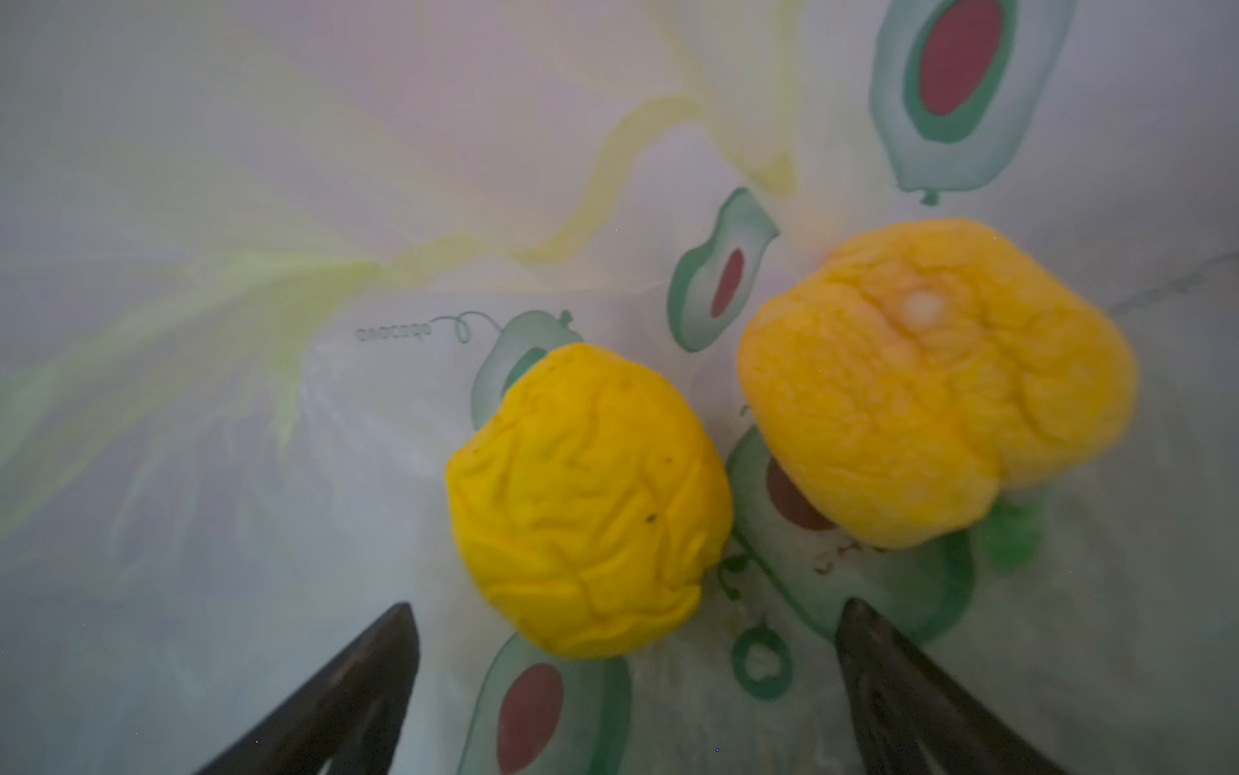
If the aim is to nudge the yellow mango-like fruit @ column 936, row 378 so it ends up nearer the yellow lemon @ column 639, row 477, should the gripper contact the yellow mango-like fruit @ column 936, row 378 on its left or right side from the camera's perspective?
right
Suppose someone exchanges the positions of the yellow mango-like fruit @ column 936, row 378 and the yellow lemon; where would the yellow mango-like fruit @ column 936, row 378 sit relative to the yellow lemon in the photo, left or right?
left
